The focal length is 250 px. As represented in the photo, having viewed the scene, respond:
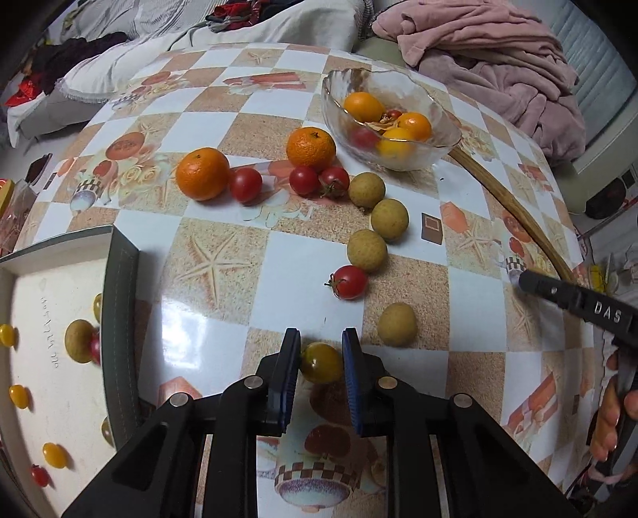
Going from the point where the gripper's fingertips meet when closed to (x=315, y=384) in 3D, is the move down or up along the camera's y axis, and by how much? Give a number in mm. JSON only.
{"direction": "down", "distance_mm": 29}

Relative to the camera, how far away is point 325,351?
112 millimetres

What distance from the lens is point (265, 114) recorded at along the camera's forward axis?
199mm

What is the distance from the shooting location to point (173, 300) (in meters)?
0.131

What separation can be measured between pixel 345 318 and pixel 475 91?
0.614 meters

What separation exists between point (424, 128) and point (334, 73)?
9.5 centimetres

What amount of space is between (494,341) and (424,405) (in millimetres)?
136

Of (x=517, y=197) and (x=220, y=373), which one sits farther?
(x=517, y=197)

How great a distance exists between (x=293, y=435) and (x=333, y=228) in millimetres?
133

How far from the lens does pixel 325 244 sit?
160 millimetres

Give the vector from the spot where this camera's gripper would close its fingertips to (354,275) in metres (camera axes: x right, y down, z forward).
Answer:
(0.019, -0.033, 0.008)

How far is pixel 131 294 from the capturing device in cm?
12.5

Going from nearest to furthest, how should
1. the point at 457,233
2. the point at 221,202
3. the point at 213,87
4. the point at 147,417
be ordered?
the point at 147,417, the point at 221,202, the point at 457,233, the point at 213,87

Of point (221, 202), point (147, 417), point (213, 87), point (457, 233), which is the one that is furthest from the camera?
point (213, 87)

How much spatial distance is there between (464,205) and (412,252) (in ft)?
0.295

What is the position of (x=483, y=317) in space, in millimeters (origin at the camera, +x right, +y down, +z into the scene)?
(127, 36, 161)

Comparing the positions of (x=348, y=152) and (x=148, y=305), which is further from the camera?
(x=348, y=152)

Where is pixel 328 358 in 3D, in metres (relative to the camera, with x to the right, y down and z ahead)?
(0.003, 0.041, 0.111)

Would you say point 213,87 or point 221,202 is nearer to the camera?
point 221,202

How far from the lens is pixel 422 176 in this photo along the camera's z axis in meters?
0.200

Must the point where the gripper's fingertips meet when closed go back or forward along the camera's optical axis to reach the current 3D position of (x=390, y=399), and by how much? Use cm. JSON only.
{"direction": "back", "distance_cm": 6.2}

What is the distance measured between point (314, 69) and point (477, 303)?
33.4 cm

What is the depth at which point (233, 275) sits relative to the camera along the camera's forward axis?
14.3 cm

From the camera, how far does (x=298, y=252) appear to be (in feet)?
0.510

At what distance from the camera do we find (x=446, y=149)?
0.501 ft

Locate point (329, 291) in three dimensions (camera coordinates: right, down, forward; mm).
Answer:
(5, 12, 150)

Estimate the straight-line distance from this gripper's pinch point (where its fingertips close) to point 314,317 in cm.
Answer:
1.5
